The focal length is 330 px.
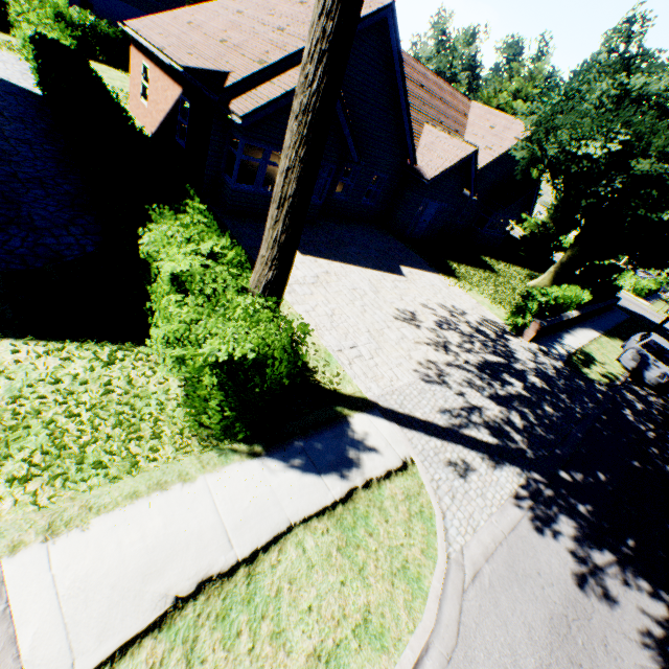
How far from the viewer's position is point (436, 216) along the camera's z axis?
2111 cm

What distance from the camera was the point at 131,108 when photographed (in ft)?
56.4

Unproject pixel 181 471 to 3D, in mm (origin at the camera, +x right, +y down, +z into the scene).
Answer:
(-2150, 1929, 4695)

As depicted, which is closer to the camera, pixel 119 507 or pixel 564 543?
pixel 119 507

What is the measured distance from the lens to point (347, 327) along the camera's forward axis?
31.0 ft

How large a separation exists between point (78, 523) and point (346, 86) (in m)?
15.1

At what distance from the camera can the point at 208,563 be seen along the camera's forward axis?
4016 mm

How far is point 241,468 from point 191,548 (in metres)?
1.19

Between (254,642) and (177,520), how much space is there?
1.62m

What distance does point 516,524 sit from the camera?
6.39 metres

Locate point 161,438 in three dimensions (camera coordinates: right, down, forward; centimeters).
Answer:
(-261, 157, 505)

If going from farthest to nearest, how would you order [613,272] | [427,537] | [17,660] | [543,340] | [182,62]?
[613,272], [543,340], [182,62], [427,537], [17,660]

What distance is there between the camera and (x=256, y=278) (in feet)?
17.4

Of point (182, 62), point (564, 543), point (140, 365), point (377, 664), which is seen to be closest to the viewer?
point (377, 664)

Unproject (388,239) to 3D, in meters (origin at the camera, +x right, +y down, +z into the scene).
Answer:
(2.83, -4.98, 17.59)

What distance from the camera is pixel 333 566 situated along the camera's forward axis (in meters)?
4.53

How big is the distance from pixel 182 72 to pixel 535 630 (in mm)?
17295

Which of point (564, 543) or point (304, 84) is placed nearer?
point (304, 84)

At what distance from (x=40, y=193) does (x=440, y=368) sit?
38.4ft

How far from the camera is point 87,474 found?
4.33 meters

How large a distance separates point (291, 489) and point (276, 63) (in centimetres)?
1217

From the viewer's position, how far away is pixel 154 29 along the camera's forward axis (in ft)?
46.6
